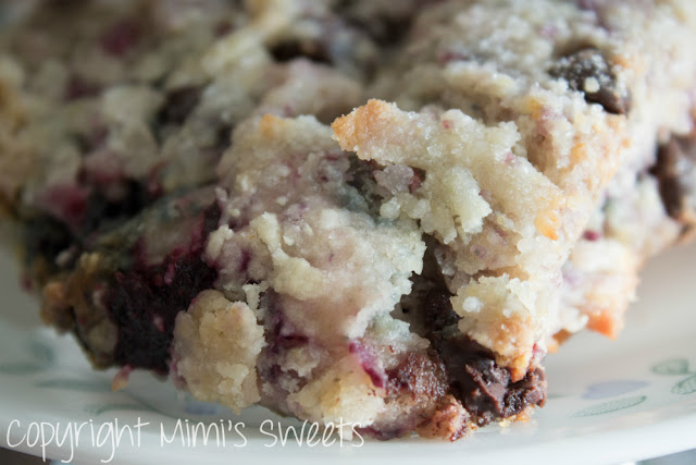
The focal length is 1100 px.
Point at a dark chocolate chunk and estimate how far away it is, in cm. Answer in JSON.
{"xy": [476, 366], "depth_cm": 11.2}
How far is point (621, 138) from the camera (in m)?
0.124
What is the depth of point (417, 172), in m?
0.118
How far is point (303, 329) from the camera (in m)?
0.113
